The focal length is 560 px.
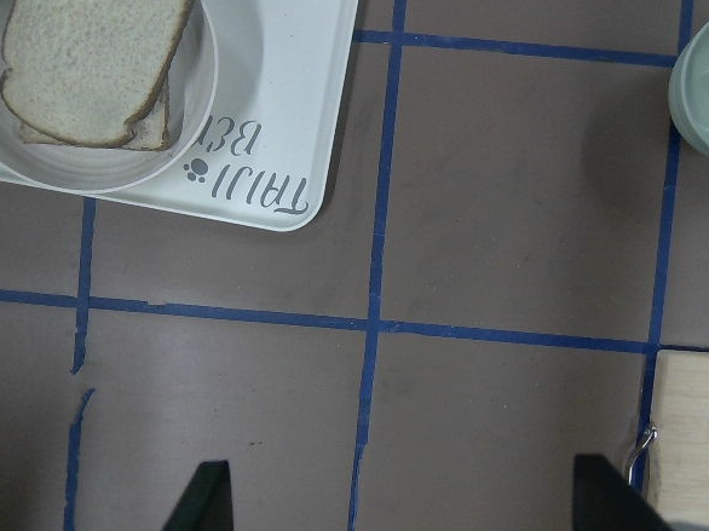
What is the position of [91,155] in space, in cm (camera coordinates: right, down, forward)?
(-21.9, -9.2, 47.0)

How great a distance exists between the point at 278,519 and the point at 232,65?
38.5 cm

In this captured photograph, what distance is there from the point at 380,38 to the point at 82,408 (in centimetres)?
39.7

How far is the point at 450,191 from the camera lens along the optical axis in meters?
0.47

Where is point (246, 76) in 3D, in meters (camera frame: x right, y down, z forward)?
(-0.089, -0.156, 0.465)

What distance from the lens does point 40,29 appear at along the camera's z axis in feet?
1.36

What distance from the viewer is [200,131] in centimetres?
43.8

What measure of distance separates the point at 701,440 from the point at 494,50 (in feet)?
1.19

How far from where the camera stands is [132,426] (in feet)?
1.56

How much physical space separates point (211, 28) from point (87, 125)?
11.8cm

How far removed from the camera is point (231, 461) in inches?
18.87

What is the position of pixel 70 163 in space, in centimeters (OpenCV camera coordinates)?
(-23.7, -8.5, 47.0)

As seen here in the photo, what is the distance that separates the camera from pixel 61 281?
0.47m

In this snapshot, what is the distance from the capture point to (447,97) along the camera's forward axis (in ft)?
1.52

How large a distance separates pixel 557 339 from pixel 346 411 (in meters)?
0.19

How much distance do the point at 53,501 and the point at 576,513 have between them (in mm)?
480

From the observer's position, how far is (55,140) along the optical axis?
17.07 inches

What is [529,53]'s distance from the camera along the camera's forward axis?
18.21 inches
